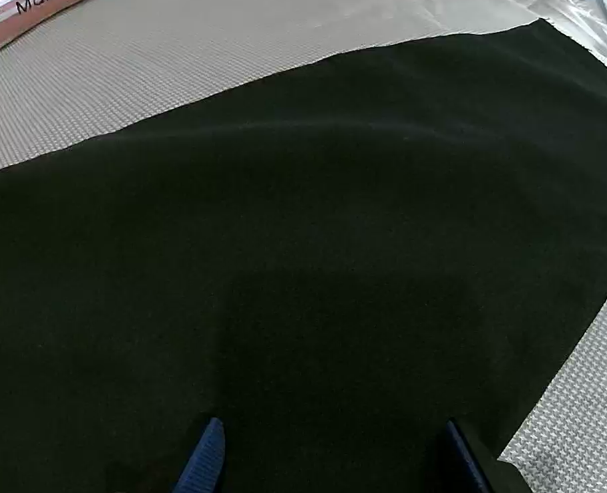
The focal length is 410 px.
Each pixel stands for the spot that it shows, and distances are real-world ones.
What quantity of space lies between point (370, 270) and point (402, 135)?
0.258 ft

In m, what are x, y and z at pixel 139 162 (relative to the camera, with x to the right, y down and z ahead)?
(-0.072, -0.039, 0.170)

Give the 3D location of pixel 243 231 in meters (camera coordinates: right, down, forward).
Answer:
(-0.023, -0.006, 0.154)

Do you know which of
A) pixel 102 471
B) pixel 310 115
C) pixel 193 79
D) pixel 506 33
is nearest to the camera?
pixel 102 471

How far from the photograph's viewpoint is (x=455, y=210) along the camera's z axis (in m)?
0.17

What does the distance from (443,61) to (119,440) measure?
277 mm

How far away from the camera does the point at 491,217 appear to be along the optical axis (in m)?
0.17

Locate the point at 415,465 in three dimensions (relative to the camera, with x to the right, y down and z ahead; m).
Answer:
(0.034, 0.066, 0.109)

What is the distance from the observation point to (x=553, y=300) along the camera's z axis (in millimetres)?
145

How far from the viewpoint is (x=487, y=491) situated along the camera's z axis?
0.231ft

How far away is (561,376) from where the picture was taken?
128mm

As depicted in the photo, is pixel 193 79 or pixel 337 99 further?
pixel 193 79

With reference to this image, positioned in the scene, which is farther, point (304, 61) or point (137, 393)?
point (304, 61)

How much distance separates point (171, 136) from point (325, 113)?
0.250 feet

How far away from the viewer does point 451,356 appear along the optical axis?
12.9 cm

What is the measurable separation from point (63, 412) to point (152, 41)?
0.28 metres

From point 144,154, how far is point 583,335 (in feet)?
0.67

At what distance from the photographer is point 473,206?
0.17 metres

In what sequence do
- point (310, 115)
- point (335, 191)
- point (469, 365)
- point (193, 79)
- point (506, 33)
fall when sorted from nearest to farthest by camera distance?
point (469, 365) < point (335, 191) < point (310, 115) < point (193, 79) < point (506, 33)

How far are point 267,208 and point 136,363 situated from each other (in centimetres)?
7.6

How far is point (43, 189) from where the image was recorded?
0.16 meters

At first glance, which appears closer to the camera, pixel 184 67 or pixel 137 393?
pixel 137 393

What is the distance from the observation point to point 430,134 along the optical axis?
0.19 meters
